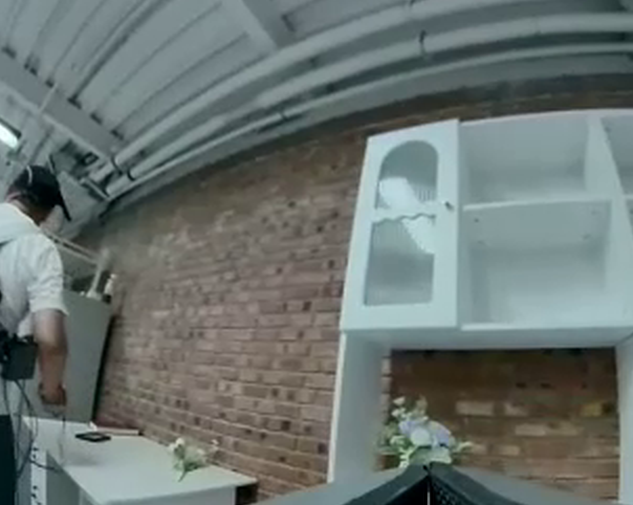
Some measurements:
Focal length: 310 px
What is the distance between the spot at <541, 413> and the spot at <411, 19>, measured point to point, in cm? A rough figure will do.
152 centimetres.
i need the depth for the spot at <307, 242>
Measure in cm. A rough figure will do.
143 centimetres.
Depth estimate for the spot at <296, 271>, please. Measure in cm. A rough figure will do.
138 centimetres.
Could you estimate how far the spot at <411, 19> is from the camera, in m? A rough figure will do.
1.15 metres.
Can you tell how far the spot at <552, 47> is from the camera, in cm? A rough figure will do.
104 centimetres.
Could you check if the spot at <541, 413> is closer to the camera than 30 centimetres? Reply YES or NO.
NO.
